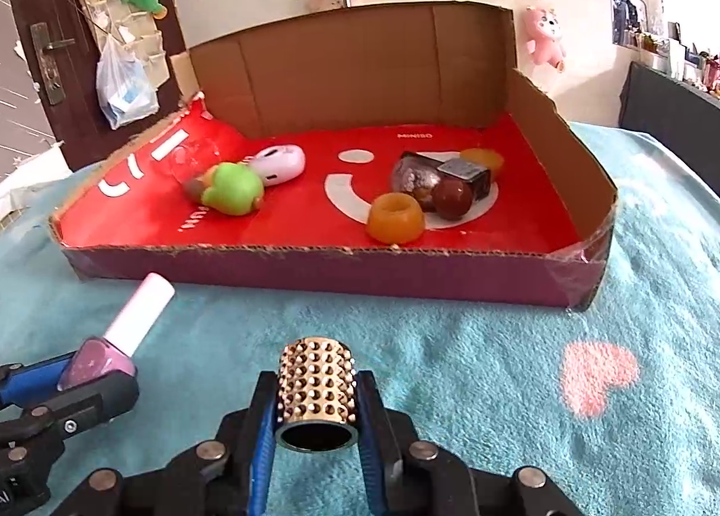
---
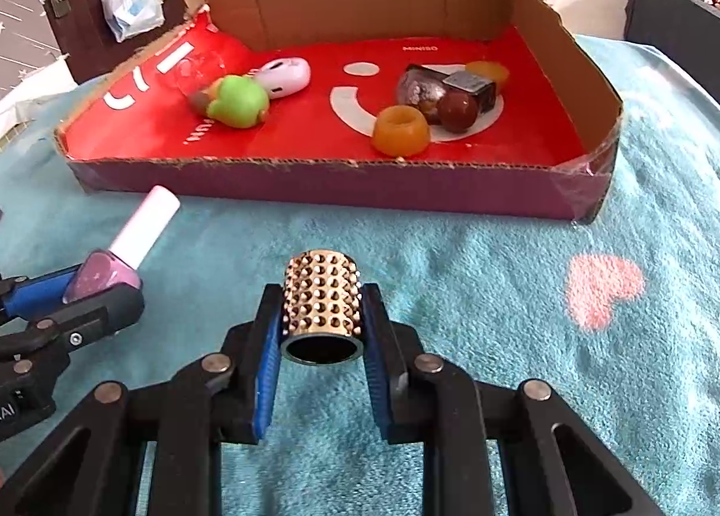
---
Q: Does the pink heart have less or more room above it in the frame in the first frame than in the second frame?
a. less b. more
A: b
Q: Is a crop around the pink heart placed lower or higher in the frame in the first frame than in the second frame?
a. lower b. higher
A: a
